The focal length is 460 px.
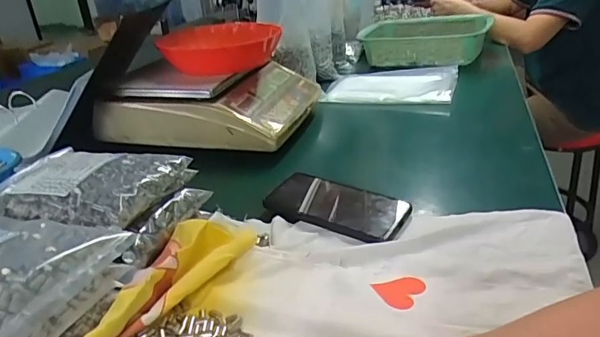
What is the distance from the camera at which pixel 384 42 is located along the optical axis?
1.039 metres

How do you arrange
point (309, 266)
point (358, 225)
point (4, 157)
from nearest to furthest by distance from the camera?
point (309, 266) < point (358, 225) < point (4, 157)

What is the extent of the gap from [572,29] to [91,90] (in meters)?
1.138

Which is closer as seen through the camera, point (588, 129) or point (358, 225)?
point (358, 225)

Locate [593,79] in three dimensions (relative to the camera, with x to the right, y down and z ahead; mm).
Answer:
(810, -245, 1260)

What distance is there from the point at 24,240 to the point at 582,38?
133.4 centimetres

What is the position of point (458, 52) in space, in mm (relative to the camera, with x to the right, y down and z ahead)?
(347, -254, 998)

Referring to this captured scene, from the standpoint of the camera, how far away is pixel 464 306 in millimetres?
388

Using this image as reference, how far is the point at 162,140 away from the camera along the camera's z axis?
0.717 metres

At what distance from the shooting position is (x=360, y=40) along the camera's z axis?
110.8 centimetres

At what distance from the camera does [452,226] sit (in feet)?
1.580

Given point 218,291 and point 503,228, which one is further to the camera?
point 503,228

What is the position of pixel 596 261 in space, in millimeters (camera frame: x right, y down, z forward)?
(1074, 337, 1657)

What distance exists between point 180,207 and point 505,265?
32.5 cm

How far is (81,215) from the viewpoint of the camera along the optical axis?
401 mm

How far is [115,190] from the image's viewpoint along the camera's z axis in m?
0.420

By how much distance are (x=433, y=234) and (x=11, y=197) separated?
1.356 ft

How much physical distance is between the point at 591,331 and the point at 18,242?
15.42 inches

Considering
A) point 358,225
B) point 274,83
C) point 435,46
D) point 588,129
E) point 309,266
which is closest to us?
point 309,266

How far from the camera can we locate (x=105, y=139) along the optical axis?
74.7 cm

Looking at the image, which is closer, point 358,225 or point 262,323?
point 262,323

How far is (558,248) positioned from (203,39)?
663 millimetres

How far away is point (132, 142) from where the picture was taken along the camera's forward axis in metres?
0.737
